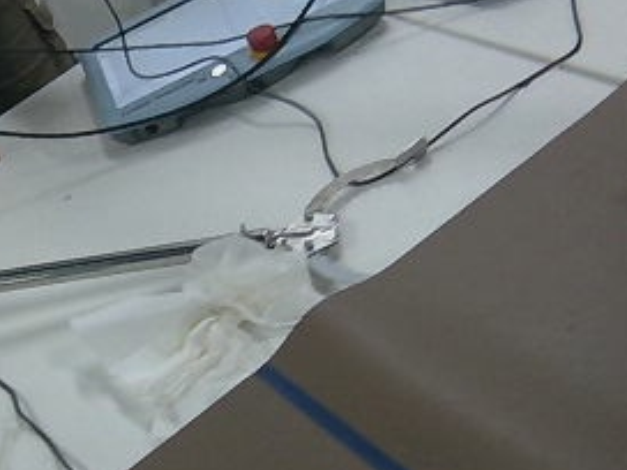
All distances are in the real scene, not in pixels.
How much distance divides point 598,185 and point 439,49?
39.6 centimetres

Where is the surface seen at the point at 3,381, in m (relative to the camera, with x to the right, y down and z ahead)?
(-0.247, 0.116, 0.830)

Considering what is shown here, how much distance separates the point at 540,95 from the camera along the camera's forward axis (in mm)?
903

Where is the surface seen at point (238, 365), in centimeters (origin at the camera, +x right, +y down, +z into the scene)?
(-5.3, 9.2, 75.6)

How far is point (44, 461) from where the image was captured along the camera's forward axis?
29.42 inches

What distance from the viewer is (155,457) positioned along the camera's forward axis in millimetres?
573

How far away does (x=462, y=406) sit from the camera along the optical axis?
1.772 ft

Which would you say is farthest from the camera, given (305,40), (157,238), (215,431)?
(305,40)

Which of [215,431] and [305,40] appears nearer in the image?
[215,431]

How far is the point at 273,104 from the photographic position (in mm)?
1019

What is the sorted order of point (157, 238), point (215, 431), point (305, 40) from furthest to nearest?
point (305, 40) → point (157, 238) → point (215, 431)

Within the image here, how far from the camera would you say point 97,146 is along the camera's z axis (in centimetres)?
106.8

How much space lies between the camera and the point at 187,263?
83.7cm

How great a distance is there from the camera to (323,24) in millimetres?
1046

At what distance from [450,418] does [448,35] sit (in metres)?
0.550

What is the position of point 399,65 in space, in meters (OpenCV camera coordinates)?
(0.076, -0.151, 1.002)

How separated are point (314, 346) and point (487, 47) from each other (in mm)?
466

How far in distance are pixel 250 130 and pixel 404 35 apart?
0.564 ft

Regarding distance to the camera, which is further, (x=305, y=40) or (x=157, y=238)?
(x=305, y=40)

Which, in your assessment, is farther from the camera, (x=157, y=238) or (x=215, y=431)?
(x=157, y=238)

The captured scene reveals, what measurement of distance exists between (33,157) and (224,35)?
0.230 m

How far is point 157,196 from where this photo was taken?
3.160 feet

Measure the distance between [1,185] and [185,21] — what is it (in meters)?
0.260
